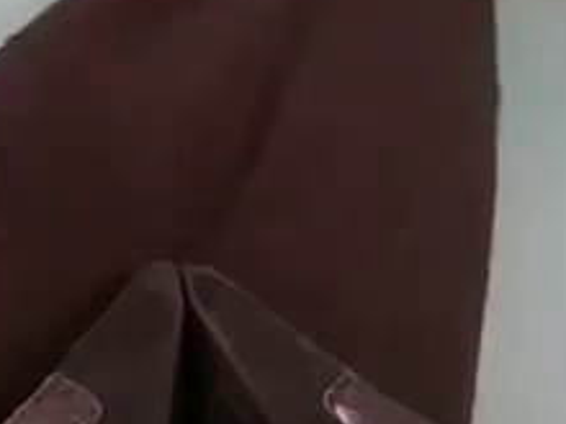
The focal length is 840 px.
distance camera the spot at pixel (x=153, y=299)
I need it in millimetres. I'd say 94 mm.
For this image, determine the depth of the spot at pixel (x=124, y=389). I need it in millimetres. It's roughly 72 mm from the lens.
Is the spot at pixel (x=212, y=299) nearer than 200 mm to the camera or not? yes
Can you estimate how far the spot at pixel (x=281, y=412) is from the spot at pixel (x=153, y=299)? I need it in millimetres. roughly 29 mm
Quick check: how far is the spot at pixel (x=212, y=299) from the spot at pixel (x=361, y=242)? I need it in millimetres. approx 69 mm
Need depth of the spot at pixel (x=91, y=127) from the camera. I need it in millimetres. It's about 144 mm away.
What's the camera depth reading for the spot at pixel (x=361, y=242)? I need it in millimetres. The spot at pixel (x=361, y=242) sits about 161 mm away.
